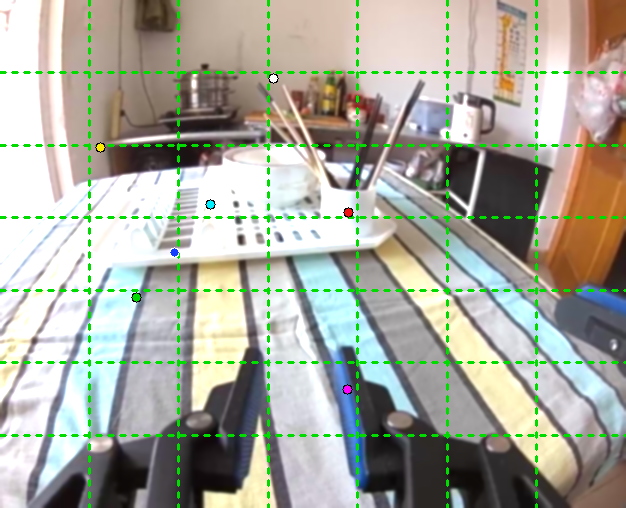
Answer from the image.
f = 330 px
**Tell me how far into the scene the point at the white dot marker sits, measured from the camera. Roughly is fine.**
63 in.

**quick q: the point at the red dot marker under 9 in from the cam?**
Nope.

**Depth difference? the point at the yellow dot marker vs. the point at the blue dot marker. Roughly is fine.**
33 in.

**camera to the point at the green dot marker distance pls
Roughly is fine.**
11 in.

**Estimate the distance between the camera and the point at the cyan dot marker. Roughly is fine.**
18 in.

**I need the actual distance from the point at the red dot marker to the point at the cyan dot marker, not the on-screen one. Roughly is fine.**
8 in.

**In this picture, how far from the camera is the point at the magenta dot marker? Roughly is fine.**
4 in.

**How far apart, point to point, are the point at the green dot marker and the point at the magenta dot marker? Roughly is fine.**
10 in.

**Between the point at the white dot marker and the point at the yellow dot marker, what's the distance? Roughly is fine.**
37 in.

